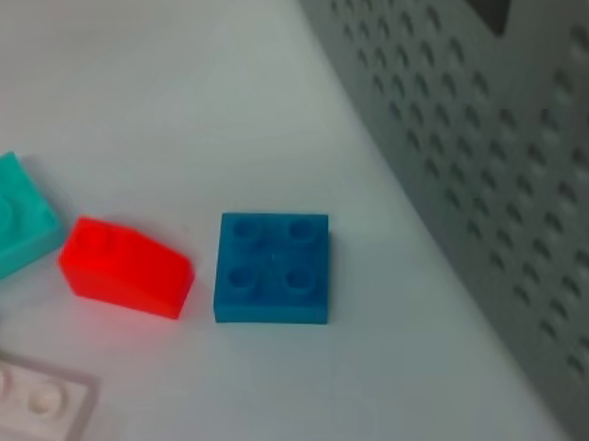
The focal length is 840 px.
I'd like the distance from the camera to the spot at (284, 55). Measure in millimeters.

about 293 mm

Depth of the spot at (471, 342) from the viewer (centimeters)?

about 23.3 cm

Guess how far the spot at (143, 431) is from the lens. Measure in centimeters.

about 22.2 cm

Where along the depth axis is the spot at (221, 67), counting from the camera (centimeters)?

about 29.1 cm

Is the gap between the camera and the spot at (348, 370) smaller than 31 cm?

yes

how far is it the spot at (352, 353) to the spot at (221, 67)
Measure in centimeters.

about 11.4 cm

